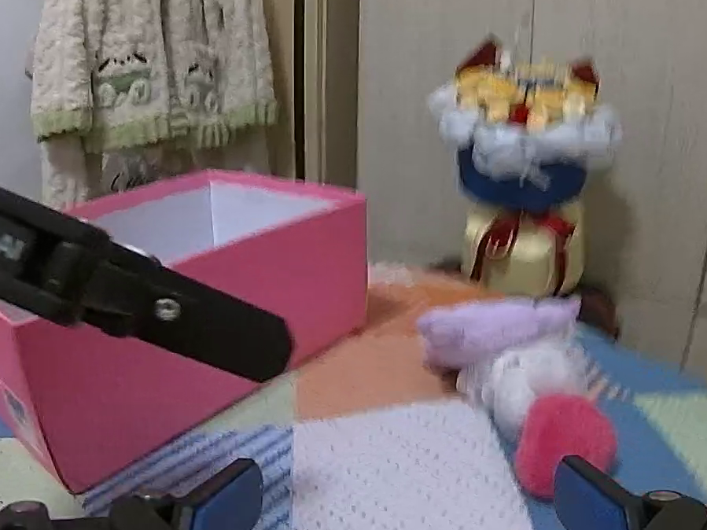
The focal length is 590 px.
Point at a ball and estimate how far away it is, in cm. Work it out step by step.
Location: (561, 436)
Opposite edges: (514, 463), (608, 417)
Apparent span = √((608 - 514)² + (463 - 417)²) = 105 px
Real span ≈ 5.9 cm
Distance = focal length · real span / apparent span = 590 · 5.9 / 105 = 33.2 cm
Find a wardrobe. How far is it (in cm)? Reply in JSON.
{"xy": [631, 23], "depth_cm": 84.4}
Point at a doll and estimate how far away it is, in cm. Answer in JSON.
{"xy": [506, 346], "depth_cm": 37.2}
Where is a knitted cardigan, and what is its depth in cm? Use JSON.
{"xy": [152, 39], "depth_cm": 101.3}
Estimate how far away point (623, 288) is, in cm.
104.0
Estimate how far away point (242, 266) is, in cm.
36.1
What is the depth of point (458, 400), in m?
0.397
